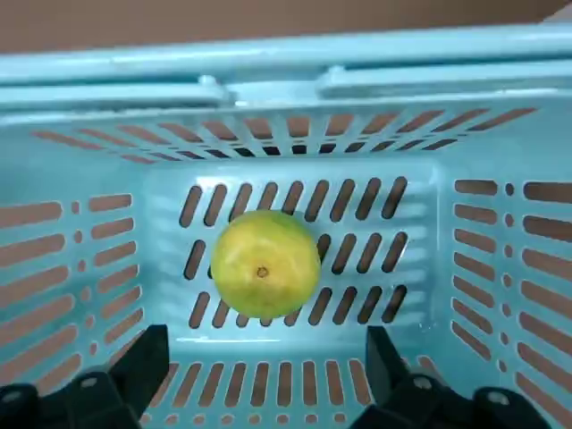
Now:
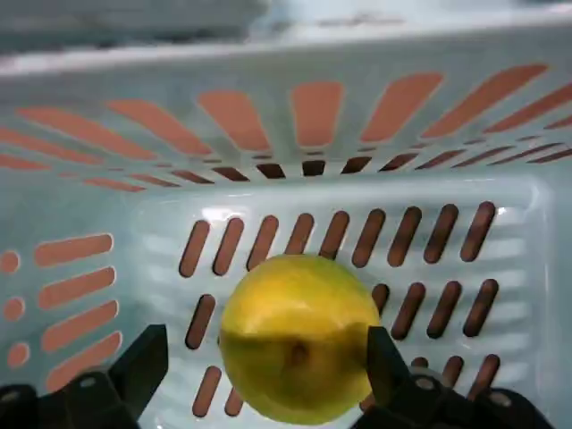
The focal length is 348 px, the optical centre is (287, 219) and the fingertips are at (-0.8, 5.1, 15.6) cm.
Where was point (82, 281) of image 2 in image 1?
[110, 227]
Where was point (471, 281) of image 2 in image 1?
[388, 233]
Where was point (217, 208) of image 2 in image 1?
[208, 177]
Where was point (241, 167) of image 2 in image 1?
[224, 150]
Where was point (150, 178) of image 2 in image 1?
[162, 155]
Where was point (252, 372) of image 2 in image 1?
[232, 287]
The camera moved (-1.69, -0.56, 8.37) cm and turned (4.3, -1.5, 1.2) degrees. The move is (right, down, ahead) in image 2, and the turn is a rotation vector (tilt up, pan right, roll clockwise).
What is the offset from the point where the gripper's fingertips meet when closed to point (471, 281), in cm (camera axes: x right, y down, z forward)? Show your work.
Same point in image 1: (388, 233)
Lens distortion: small
With the camera's turn undone = (388, 233) rotated by (-4.3, 1.5, -1.2) degrees = (399, 257)
Parallax in x = 399 - 471 = -72 px
Pixels from centre = 399 - 287 = 112 px
Depth = (focal length * move right - pixels from centre * move ahead) / parallax = (348 * (-1.69) - 112 * 8.37) / (-72) = (-588.12 - 937.44) / (-72) = -1525.56 / (-72) = 21.2 cm
Right of the camera ≈ 11.4 cm
Down from the camera ≈ 3.8 cm
From the fingertips = (right, down, depth) - fingertips = (11.4, 3.8, 21.2) - (-0.8, 5.1, 15.6) = (12.2, -1.3, 5.6) cm
Would the fingertips close on that exact spot? no
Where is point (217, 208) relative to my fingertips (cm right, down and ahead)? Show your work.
Same point in image 1: (208, 177)
Lens distortion: small
With the camera's turn undone = (208, 177) rotated by (-4.3, 1.5, -1.2) degrees = (217, 205)
Parallax in y = 205 - 208 = -3 px, too small to triangulate
Estimated depth ≈ 21.7 cm
Right of the camera = (x - centre x) * depth / focal length = (217 - 287) * 21.7 / 348 = -4.4 cm
Down from the camera = (y - centre y) * depth / focal length = (208 - 219) * 21.7 / 348 = -0.7 cm
From the fingertips = (right, down, depth) - fingertips = (-4.4, -0.7, 21.7) - (-0.8, 5.1, 15.6) = (-3.6, -5.8, 6.1) cm
Would the fingertips close on that exact spot? no
